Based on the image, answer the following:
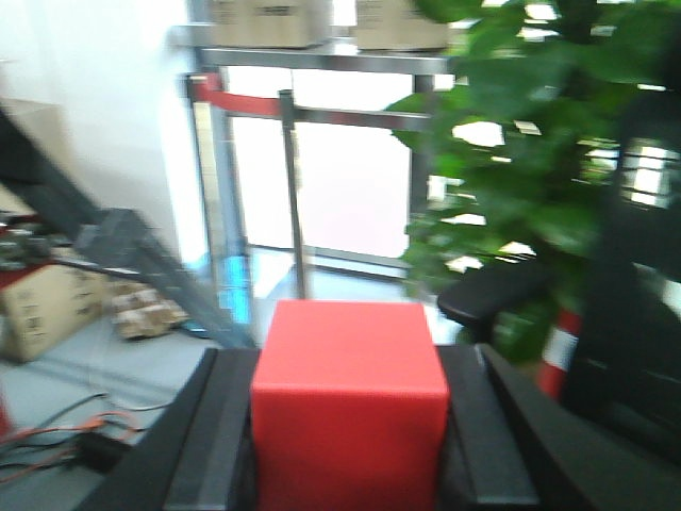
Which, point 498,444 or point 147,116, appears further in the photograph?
point 147,116

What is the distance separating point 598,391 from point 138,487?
1.05 meters

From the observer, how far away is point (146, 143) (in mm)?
1858

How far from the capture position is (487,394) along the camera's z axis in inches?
3.71

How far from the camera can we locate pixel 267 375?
0.08 m

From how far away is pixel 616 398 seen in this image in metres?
0.94

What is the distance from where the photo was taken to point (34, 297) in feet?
5.79

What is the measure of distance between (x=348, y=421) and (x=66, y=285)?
2.08 meters

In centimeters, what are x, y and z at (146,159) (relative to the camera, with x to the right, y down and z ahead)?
(-68.8, -27.2, 187.3)

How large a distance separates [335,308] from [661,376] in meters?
0.97

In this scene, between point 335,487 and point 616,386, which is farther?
point 616,386

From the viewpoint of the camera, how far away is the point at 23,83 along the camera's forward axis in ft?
5.76

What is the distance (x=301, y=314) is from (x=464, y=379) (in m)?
0.03

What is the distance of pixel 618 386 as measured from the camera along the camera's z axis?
0.94 m

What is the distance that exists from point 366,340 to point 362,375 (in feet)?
0.03

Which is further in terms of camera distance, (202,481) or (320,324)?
(320,324)

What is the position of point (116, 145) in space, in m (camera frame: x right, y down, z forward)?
(-0.776, -0.314, 1.835)

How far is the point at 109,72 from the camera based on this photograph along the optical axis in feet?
5.63

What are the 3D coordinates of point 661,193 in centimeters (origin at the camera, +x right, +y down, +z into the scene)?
(51.6, -6.8, 85.3)

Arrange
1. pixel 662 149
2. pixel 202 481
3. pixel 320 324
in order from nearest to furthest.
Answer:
pixel 202 481 < pixel 320 324 < pixel 662 149

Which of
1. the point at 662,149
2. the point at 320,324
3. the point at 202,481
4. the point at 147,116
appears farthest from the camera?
the point at 147,116

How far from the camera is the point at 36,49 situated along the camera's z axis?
1.69m

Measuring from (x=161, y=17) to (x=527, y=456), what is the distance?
182.6 cm
